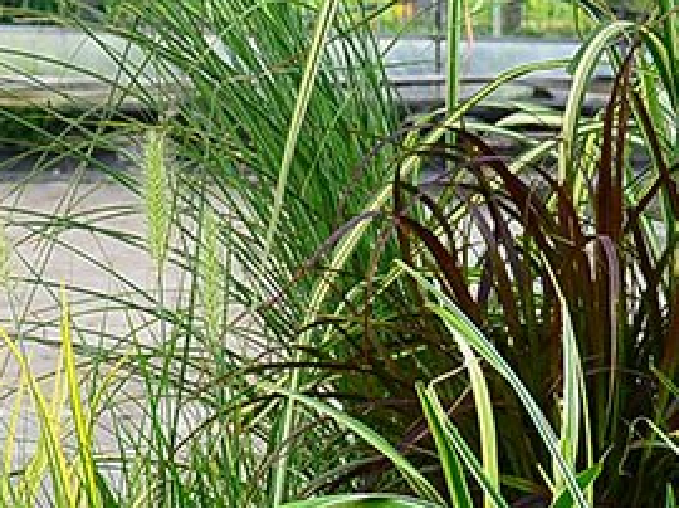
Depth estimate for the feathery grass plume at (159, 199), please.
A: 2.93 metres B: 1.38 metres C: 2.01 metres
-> C
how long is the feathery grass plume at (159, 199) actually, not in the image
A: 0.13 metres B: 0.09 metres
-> B
